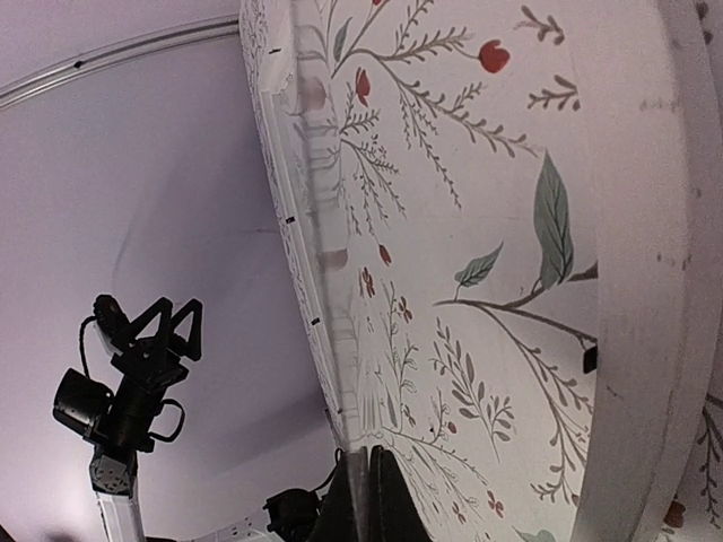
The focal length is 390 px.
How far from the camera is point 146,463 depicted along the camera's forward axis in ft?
2.025

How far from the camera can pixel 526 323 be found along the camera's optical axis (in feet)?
0.295

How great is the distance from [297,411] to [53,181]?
0.615 metres

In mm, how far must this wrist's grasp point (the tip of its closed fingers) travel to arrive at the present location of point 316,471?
774

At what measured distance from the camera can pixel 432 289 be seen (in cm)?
13.7

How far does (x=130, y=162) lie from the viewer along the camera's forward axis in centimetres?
53.1

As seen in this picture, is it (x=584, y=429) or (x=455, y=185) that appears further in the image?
(x=455, y=185)

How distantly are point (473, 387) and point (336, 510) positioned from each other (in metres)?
0.074

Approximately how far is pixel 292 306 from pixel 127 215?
0.327 metres

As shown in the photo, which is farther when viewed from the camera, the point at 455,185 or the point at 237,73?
the point at 237,73

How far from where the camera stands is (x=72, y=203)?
1.659 feet

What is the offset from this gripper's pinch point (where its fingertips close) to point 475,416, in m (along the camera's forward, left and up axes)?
(0.036, -0.039, -0.001)

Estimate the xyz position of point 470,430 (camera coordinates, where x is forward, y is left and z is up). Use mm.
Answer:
(135, -41, -62)

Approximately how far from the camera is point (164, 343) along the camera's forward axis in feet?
1.203

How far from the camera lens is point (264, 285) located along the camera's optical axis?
646mm

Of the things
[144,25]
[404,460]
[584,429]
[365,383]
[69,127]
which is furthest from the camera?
[69,127]

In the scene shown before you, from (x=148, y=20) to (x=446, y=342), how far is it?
599mm

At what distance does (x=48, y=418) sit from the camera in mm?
537

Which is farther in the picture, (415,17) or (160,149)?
(160,149)

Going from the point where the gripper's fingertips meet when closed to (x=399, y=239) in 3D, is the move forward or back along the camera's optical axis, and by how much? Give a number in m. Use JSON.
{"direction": "forward", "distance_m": 0.061}

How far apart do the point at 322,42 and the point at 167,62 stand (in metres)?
0.512

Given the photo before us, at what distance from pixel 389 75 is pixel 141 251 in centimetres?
58.2

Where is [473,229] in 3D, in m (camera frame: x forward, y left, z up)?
(0.102, -0.030, 0.011)

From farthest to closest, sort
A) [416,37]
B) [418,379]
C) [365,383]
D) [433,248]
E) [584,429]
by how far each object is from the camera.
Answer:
1. [365,383]
2. [418,379]
3. [433,248]
4. [416,37]
5. [584,429]

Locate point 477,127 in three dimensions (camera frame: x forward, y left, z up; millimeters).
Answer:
(87, -28, 35)

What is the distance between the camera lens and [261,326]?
655 mm

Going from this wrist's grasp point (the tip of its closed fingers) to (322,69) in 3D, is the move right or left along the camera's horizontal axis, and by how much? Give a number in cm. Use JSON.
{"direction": "left", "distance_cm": 2.3}
